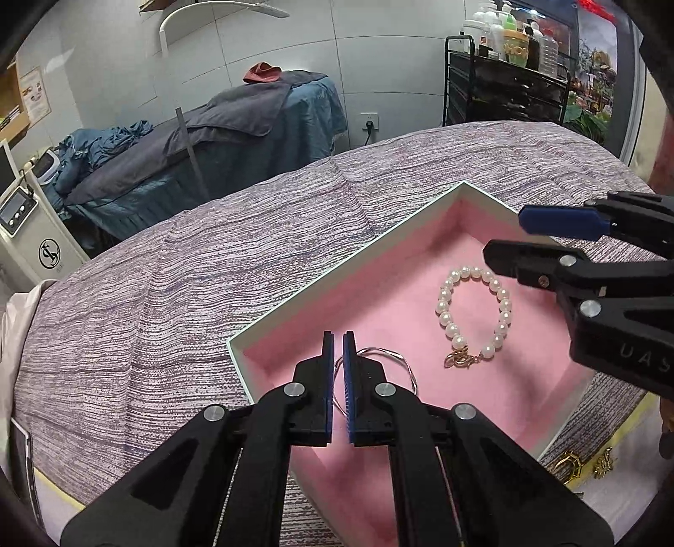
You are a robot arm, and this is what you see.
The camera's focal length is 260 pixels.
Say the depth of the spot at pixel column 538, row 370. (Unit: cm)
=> 12.2 cm
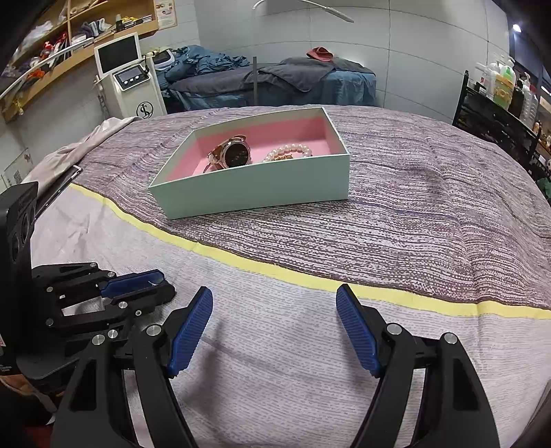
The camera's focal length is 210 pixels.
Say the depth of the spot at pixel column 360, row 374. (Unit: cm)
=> 9.3 cm
